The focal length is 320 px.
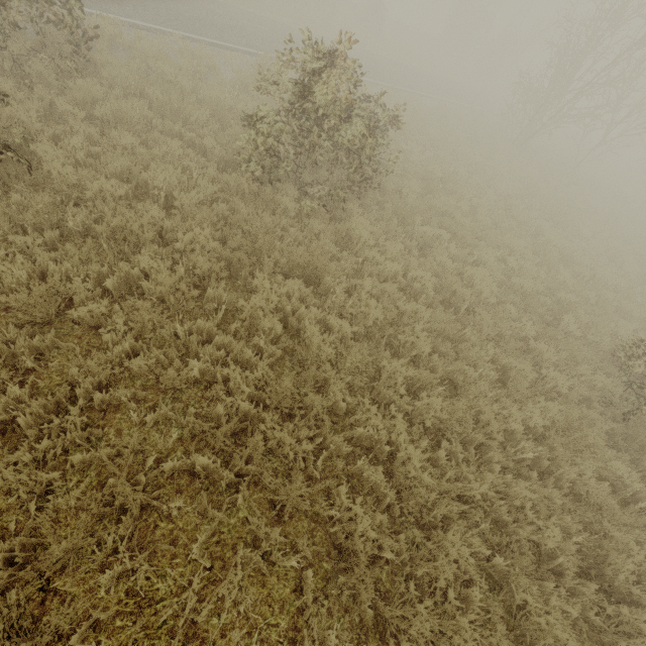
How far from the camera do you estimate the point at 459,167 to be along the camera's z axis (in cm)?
1327

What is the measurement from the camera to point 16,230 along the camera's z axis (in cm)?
445

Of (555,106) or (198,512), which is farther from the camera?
(555,106)

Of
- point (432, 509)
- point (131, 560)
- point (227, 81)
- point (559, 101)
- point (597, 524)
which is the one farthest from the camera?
point (559, 101)

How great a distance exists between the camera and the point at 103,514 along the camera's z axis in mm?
2953

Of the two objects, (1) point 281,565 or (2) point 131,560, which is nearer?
(2) point 131,560

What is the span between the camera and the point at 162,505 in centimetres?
313

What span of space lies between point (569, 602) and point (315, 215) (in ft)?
24.0

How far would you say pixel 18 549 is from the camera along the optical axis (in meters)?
2.56

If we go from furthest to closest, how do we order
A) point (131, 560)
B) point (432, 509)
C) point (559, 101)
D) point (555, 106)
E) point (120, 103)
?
1. point (555, 106)
2. point (559, 101)
3. point (120, 103)
4. point (432, 509)
5. point (131, 560)

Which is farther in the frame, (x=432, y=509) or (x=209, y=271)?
(x=209, y=271)

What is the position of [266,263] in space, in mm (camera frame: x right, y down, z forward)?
(-977, -1030, 5633)

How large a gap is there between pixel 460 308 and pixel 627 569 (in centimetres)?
465

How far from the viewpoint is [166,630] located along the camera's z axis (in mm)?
2691

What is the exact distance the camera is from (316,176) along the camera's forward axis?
8.27 metres

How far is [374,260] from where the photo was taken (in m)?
6.77

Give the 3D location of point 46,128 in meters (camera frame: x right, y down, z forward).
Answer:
(-5.07, -3.57, 5.93)

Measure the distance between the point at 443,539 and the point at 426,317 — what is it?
3319 mm

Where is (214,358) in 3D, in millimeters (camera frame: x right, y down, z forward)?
(-1394, 460, 4148)
